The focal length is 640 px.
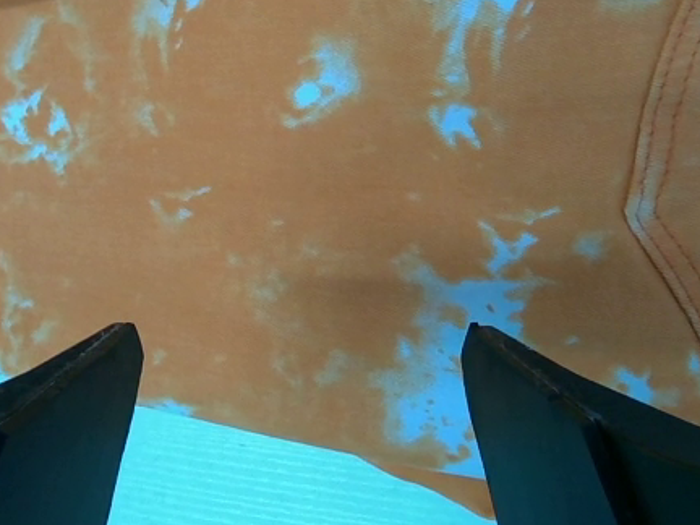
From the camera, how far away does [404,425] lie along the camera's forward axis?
0.690 feet

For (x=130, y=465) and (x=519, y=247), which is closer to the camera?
(x=519, y=247)

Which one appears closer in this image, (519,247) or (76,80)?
(519,247)

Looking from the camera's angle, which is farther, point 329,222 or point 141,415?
point 141,415

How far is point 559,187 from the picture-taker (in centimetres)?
19.4

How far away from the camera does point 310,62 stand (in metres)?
0.206

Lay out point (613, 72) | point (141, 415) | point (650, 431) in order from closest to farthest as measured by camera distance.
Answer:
point (650, 431) < point (613, 72) < point (141, 415)

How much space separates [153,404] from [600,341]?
0.507 ft

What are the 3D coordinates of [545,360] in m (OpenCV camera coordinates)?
(0.034, 0.017, 0.117)

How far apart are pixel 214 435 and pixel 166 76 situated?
14.2 cm

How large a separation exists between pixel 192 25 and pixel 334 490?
183mm

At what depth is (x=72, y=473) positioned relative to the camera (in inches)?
4.10

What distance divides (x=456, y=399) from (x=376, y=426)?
28 millimetres

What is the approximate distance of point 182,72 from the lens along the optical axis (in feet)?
0.717

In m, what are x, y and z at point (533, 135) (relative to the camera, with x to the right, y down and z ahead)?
(0.054, -0.038, 0.192)

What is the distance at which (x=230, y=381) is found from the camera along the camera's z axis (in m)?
0.223

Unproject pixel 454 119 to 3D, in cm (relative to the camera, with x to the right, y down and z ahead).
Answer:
(3.2, -4.4, 19.7)

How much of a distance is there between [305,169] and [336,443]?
0.305 ft

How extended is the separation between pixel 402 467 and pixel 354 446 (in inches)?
0.71

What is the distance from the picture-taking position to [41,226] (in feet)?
0.784

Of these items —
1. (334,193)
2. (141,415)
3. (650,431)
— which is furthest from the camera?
(141,415)

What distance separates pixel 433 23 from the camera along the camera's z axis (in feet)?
0.628

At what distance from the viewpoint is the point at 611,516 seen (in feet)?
0.259
